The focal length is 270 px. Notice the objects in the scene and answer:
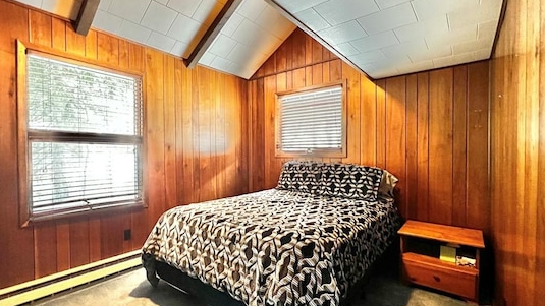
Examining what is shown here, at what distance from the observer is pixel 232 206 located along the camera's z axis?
224 centimetres

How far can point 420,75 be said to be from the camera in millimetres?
2850

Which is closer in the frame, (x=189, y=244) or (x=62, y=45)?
(x=189, y=244)

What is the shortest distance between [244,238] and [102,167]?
1767 millimetres

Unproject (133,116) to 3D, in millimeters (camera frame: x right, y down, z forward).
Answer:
(-1460, -382, 2743)

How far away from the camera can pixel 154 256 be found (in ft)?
6.95

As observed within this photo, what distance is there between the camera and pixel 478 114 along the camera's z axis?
101 inches

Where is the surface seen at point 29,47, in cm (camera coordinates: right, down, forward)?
(-195, -84, 205)

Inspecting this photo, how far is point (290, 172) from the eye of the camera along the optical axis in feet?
10.7

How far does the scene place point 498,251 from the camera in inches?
70.5

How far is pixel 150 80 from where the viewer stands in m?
2.87

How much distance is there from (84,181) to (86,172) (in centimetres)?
9

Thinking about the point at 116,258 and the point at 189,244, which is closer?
the point at 189,244

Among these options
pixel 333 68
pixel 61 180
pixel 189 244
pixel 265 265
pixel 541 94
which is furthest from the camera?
pixel 333 68

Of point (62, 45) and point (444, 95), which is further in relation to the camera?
point (444, 95)

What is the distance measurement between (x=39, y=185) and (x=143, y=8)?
5.97 feet

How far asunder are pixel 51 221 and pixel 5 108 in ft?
3.13

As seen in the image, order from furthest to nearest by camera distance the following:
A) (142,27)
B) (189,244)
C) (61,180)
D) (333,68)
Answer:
(333,68)
(142,27)
(61,180)
(189,244)

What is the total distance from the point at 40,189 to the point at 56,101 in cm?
76

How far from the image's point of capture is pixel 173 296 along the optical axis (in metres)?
2.05

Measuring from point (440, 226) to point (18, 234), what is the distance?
359cm

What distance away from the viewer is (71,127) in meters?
2.28

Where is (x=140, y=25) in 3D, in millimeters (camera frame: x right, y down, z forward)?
(-1314, -1252, 2614)
